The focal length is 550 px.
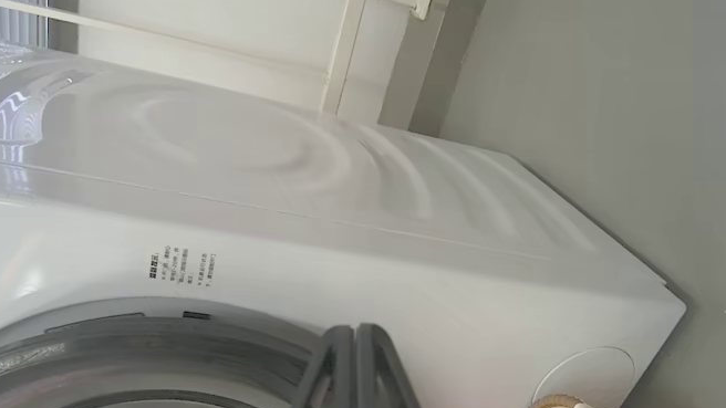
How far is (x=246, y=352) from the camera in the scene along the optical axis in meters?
0.375

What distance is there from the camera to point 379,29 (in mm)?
1188

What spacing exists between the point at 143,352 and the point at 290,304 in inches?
4.37

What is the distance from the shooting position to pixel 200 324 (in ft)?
1.196

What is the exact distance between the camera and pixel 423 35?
1112 mm

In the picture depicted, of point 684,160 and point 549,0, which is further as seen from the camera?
point 549,0

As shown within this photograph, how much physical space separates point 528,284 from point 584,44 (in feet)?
1.509

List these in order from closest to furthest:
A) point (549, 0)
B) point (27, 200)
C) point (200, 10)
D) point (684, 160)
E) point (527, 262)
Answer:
point (27, 200), point (527, 262), point (684, 160), point (549, 0), point (200, 10)

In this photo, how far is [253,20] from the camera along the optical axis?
110.2 cm

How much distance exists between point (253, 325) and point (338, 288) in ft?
0.228

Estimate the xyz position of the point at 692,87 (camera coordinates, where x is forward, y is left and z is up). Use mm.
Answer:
(572, -336, 117)

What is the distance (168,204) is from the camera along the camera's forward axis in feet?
1.240

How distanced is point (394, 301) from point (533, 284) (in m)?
0.116

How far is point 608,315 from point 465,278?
14.6cm

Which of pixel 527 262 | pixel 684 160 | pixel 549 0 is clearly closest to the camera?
pixel 527 262

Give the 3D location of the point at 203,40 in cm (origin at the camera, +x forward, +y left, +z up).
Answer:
(109.0, 31.8, 32.3)

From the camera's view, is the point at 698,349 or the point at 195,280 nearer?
the point at 195,280

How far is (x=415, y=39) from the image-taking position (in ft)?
3.728

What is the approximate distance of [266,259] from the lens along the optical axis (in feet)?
1.262

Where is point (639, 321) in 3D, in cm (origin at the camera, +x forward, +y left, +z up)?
(48.0, -24.6, -10.6)

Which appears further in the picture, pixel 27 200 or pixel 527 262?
pixel 527 262

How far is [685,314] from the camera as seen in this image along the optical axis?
0.514 meters

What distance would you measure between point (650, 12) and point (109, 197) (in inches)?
24.57
